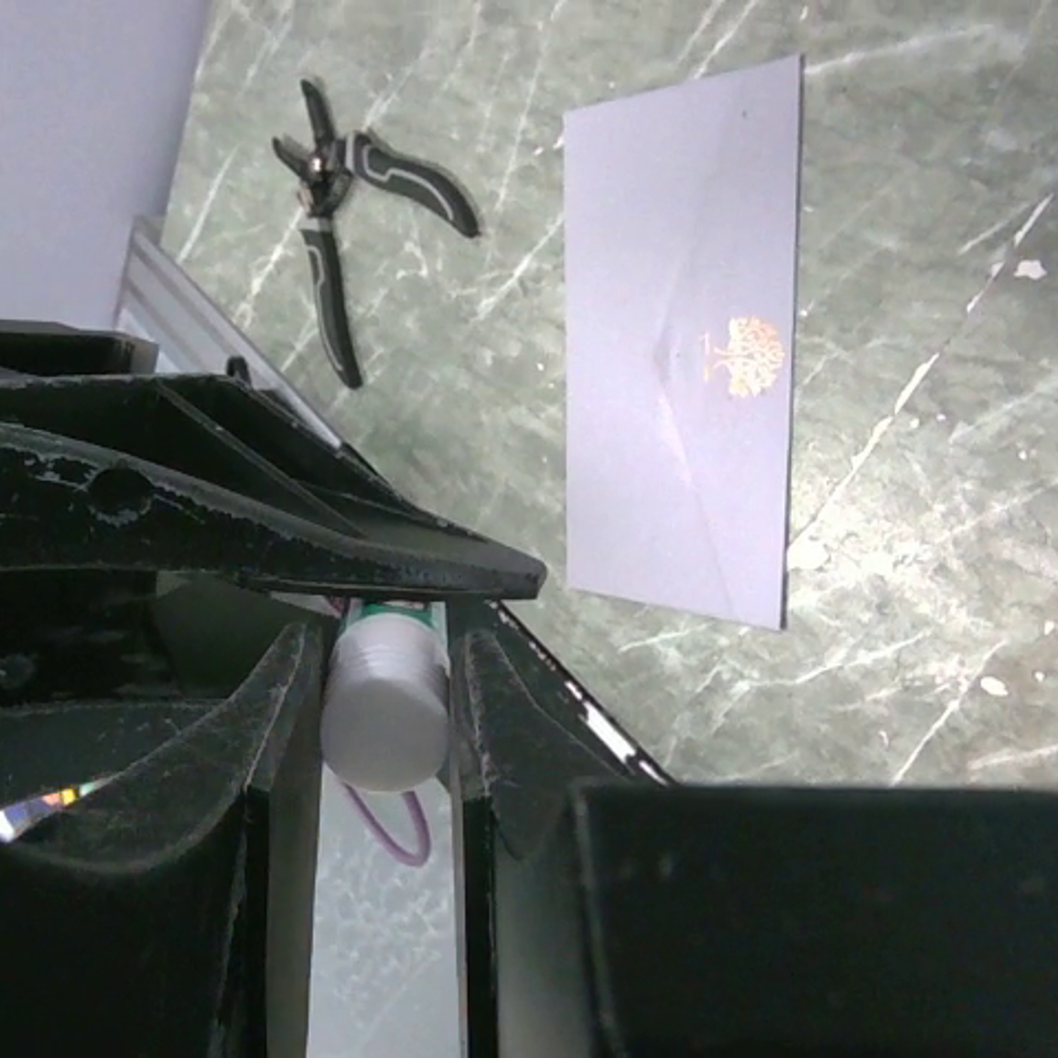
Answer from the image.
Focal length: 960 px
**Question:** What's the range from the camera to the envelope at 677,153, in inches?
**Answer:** 15.4 in

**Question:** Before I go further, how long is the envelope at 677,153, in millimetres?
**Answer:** 217 mm

